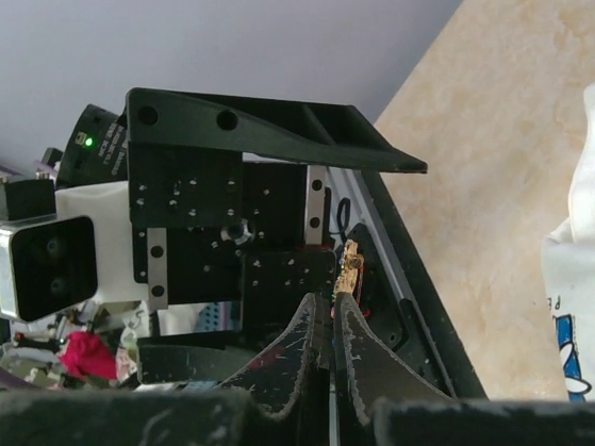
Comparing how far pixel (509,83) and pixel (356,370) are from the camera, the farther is pixel (509,83).
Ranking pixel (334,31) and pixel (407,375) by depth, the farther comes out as pixel (334,31).
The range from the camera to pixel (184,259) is twenty-three centimetres.
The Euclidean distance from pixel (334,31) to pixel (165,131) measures fifty-four centimetres.
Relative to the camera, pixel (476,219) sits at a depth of forty-four centimetres.
